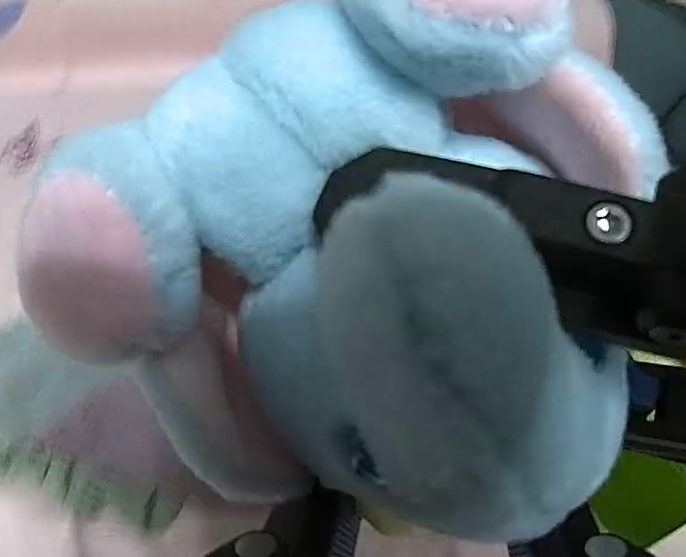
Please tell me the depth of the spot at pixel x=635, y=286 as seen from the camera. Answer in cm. 5.0 centimetres
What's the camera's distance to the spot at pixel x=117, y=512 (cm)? 19.5 centimetres
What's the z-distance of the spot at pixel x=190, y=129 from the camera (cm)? 7.0 centimetres
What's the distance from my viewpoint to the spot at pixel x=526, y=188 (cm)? 5.8 centimetres
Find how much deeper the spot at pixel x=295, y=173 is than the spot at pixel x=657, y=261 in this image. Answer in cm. 2.7 centimetres
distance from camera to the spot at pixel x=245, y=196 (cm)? 7.2 centimetres
